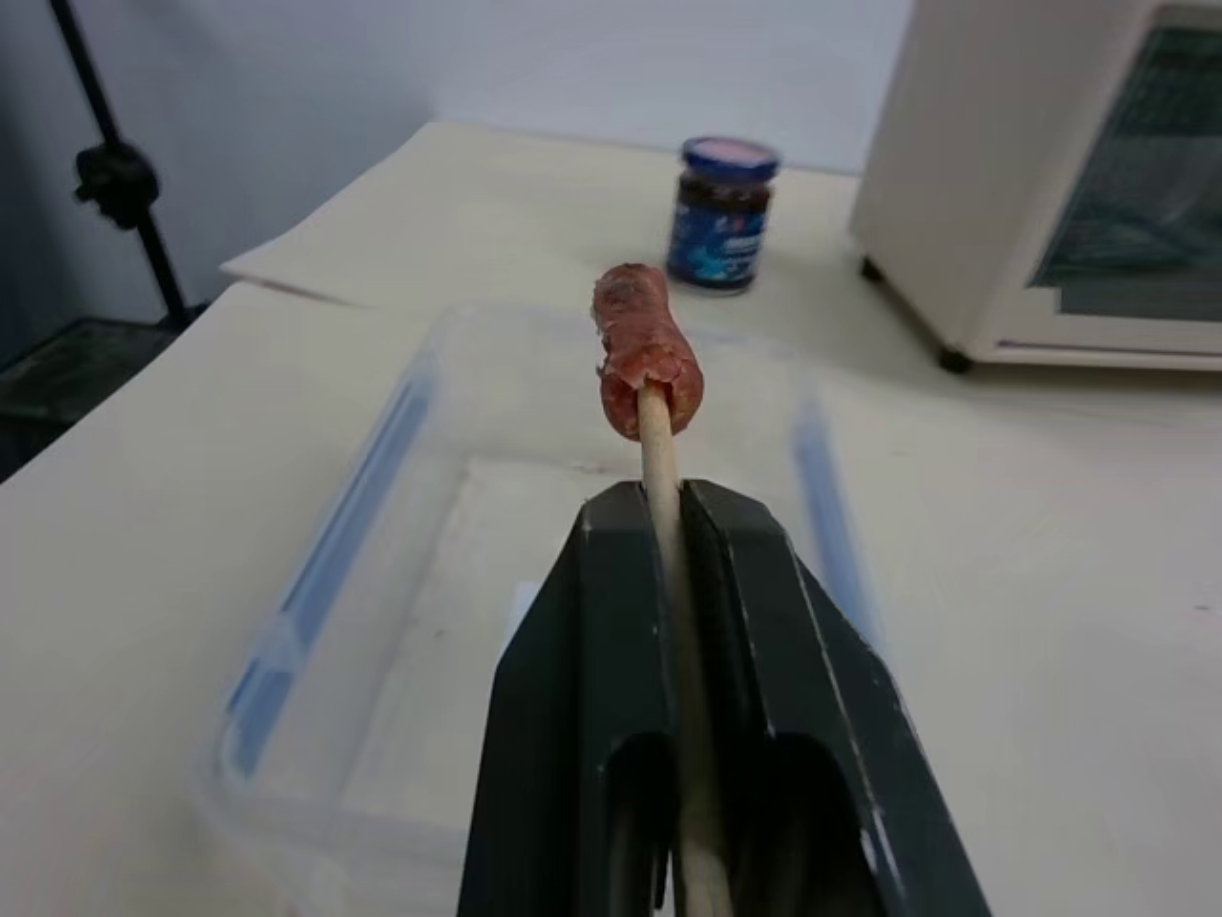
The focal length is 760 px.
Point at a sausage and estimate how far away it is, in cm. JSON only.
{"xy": [644, 354], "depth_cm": 12.8}
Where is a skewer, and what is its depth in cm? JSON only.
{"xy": [659, 449], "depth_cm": 10.8}
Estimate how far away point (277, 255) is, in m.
0.456
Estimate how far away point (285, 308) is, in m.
0.402
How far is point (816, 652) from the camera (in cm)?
6.4
